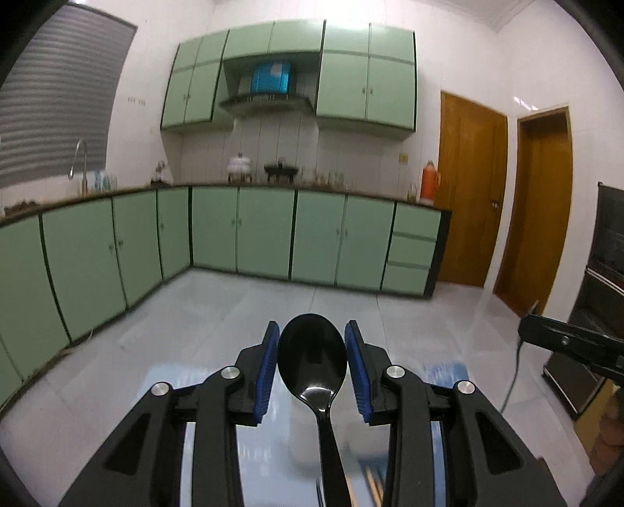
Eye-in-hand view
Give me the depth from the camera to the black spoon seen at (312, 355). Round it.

0.1 metres.

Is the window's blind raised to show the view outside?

No, it is lowered.

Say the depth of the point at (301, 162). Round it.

2.1 metres.

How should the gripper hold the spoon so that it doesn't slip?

Close both fingertips firmly and evenly on it.

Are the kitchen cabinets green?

Yes, they are light green.

